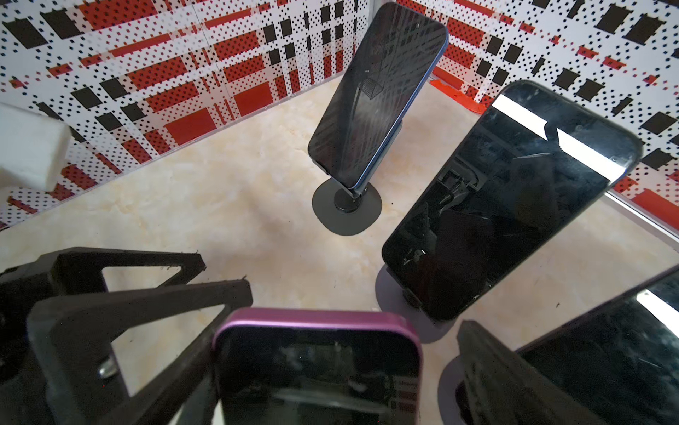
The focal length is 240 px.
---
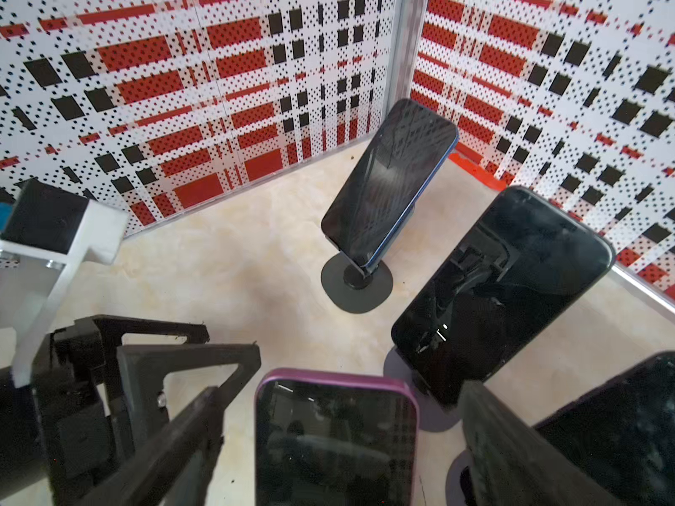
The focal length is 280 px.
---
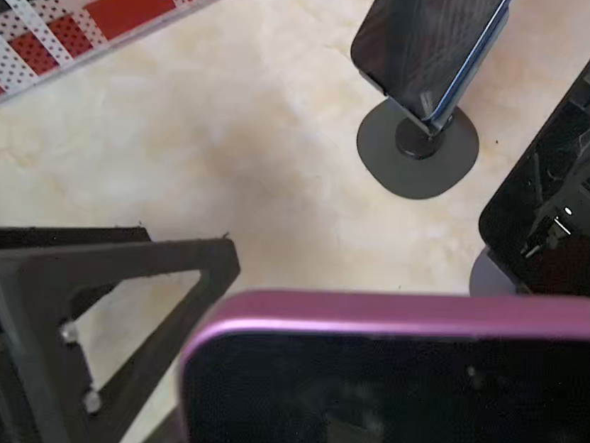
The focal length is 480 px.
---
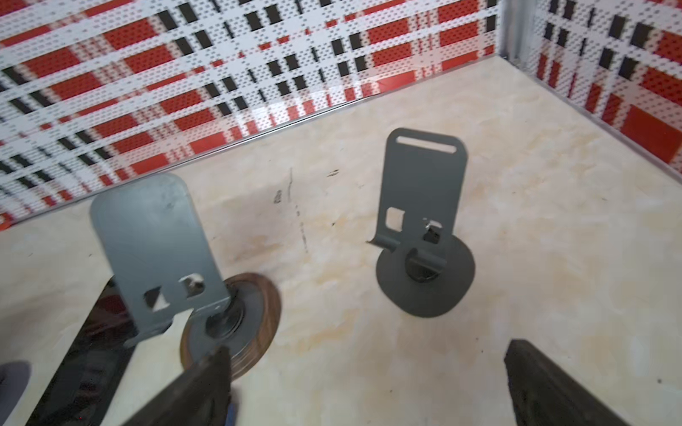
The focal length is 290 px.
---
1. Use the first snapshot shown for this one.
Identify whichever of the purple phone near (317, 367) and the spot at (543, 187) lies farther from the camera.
The spot at (543, 187).
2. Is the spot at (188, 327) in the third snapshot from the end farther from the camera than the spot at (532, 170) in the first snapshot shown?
Yes.
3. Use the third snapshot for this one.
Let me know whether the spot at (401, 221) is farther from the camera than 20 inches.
No.
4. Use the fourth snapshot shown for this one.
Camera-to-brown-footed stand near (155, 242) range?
8.5 inches.
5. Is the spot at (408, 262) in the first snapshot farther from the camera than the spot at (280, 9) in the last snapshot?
No.
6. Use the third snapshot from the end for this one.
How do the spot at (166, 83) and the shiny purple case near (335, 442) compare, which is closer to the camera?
The shiny purple case near (335, 442).
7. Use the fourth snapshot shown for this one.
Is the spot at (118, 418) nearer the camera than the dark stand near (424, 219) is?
No.
